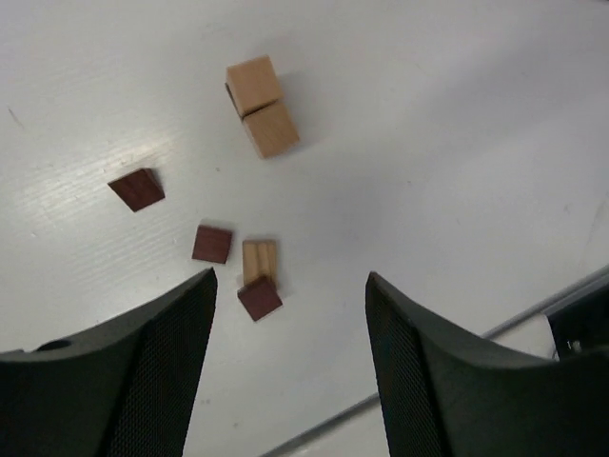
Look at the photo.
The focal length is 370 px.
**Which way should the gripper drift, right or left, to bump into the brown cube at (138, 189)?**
left

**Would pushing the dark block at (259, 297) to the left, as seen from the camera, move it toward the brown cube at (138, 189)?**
yes

